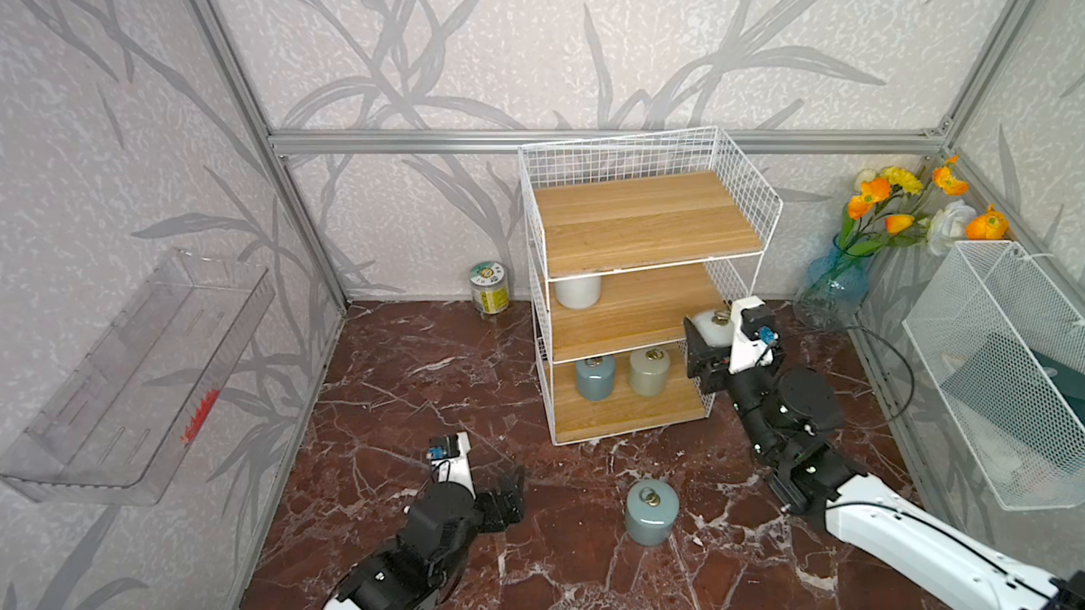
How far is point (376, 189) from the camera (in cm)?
105.7
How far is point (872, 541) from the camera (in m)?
0.532
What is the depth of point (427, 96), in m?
0.919
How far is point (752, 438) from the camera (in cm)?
63.4
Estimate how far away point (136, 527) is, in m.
0.709
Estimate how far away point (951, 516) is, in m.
0.953
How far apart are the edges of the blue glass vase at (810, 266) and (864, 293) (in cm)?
11.6
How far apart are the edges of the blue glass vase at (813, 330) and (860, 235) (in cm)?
21.7
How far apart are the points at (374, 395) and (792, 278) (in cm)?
94.7
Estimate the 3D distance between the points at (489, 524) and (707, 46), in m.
0.798
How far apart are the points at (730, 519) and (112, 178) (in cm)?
99.6
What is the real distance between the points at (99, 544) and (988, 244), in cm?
125.4
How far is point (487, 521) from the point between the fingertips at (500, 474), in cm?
10.2
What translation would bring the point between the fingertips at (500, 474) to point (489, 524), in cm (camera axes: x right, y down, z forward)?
-0.1, 4.6, -9.3
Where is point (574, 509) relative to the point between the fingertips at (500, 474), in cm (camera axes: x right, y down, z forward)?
11.1, 8.5, 10.8
